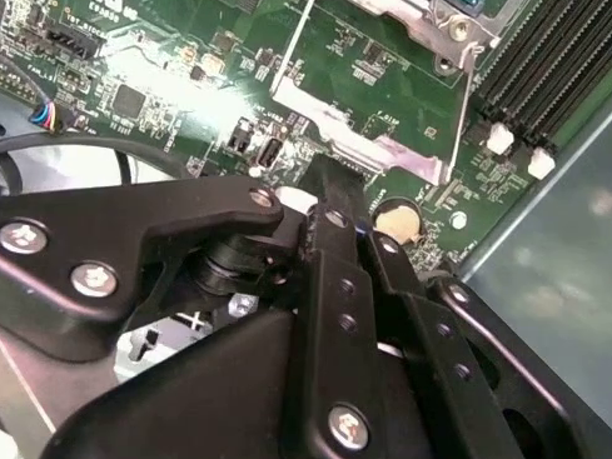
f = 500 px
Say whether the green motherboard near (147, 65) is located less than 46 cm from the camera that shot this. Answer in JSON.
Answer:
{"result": true}
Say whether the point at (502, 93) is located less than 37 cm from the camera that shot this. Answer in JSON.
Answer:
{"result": true}
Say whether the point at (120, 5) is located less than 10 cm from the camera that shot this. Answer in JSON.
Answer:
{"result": false}
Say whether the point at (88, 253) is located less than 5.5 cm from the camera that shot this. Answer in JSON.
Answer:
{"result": false}
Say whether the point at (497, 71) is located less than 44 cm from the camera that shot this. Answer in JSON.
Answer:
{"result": true}
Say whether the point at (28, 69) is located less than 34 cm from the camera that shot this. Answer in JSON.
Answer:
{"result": true}
